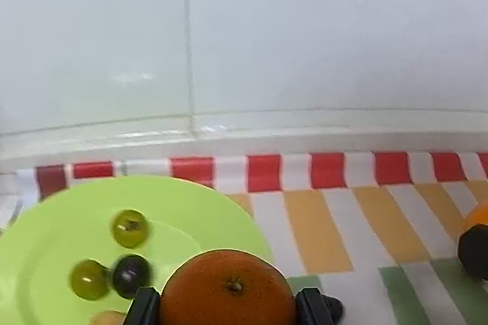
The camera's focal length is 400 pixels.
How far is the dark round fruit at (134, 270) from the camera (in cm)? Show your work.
Actual size ≈ 3.0 cm
Opposite edges: (113, 289), (147, 261)
Size in the image = √((147 − 113)² + (289 − 261)²) = 44 px
Distance from the camera = focal length × actual size / size in the image = 400 × 3.0 / 44 = 27.3 cm
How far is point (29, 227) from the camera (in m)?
0.309
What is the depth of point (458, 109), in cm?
40.7
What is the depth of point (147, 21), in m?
0.319
